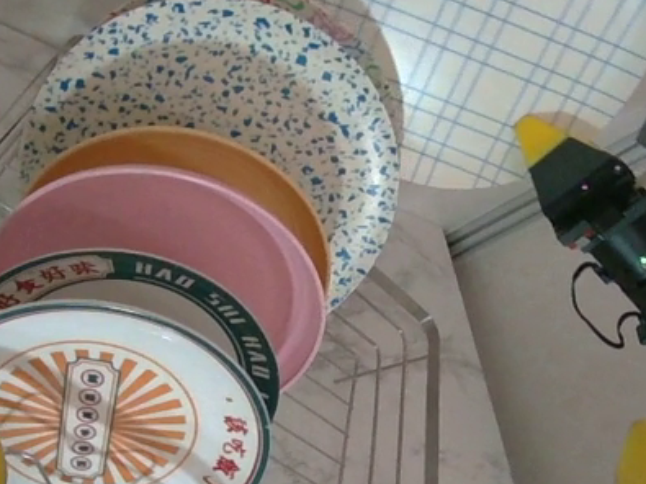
Of the spot at pixel x=308, y=439 and the spot at pixel x=465, y=412, the camera is closer to the spot at pixel x=308, y=439.
The distance between the camera and the spot at pixel x=506, y=352 comes out to 91.2 centimetres.
The photo places the spot at pixel x=218, y=424 at a depth of 33.9 centimetres.
The distance between the lens and the spot at pixel x=221, y=38 is 39.7 centimetres.
Along the camera's viewing axis, the spot at pixel x=362, y=478 is 60.2 centimetres out.
